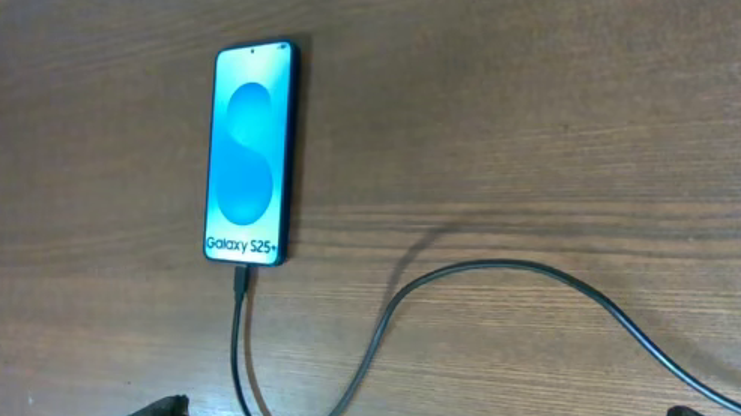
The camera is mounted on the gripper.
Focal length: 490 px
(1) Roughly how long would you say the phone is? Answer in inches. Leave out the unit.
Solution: 6.2
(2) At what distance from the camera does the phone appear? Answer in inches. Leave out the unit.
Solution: 13.8
